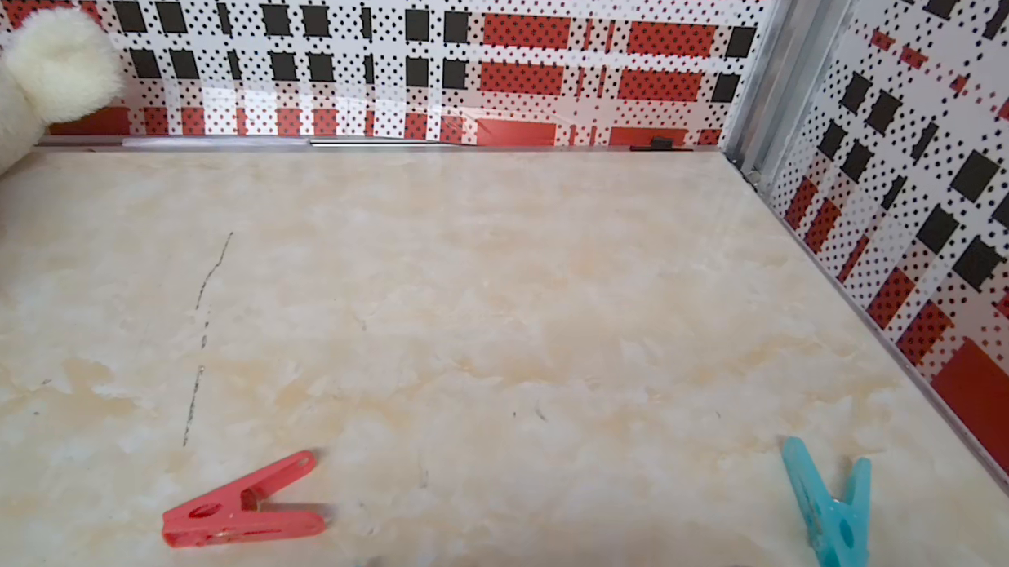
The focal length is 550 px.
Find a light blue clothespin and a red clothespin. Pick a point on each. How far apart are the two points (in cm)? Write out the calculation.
Light blue clothespin: pixel (837, 520), depth ≈ 21.7 cm
Red clothespin: pixel (216, 520), depth ≈ 20.6 cm
Difference in the image plane ≈ 24.0 cm
Depth difference = 21.7 - 20.6 = 1.1 cm
Distance = sqrt(difference in the image plane^2 + depth difference^2) = sqrt(24.0^2 + 1.1^2) = 24.0 cm
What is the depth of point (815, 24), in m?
0.401
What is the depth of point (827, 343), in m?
0.299
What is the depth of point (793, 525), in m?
0.223
